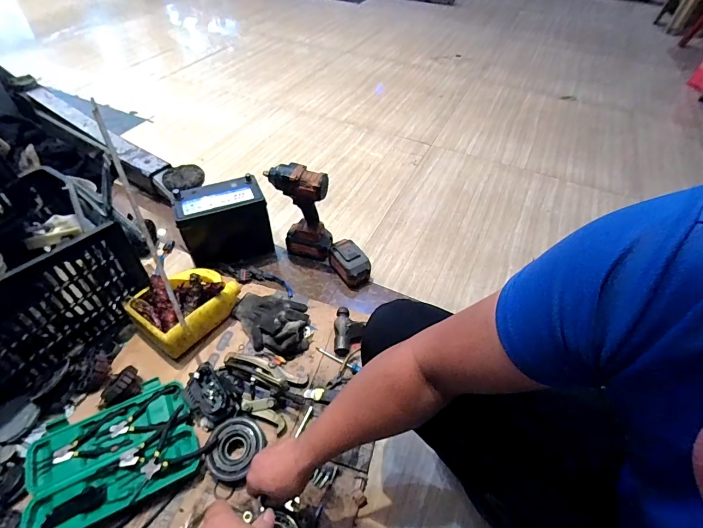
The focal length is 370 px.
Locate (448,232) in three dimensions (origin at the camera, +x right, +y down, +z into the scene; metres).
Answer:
(0.321, -0.103, 1.216)

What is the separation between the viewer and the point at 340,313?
0.930 meters

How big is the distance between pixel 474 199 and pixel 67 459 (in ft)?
4.397

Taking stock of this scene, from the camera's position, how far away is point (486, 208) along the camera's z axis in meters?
1.320

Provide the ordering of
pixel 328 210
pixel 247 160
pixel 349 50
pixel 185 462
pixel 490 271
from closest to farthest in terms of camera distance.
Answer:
1. pixel 185 462
2. pixel 490 271
3. pixel 328 210
4. pixel 247 160
5. pixel 349 50

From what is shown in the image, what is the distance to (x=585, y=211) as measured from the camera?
1.296 metres

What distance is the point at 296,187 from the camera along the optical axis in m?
0.928

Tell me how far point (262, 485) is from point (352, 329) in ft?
1.388

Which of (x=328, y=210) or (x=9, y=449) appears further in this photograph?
(x=328, y=210)

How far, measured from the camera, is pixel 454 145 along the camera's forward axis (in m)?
1.614

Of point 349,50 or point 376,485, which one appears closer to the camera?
point 376,485

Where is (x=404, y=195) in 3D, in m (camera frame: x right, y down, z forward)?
(0.193, -0.253, 1.352)

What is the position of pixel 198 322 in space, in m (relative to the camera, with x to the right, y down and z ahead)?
(-0.355, 0.136, 0.855)

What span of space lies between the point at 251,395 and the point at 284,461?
33.6 cm

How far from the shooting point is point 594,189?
1.443m

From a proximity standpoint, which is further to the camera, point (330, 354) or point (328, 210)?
point (328, 210)

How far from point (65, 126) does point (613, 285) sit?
1770mm

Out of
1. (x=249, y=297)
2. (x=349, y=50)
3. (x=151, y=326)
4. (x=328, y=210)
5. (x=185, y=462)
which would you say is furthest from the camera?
(x=349, y=50)

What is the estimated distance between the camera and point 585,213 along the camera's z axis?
1293 millimetres

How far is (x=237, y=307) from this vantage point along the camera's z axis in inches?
37.93

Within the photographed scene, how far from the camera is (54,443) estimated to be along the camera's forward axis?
72.9 cm

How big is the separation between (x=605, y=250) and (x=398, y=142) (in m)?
1.424

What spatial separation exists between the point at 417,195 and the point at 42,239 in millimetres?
1098
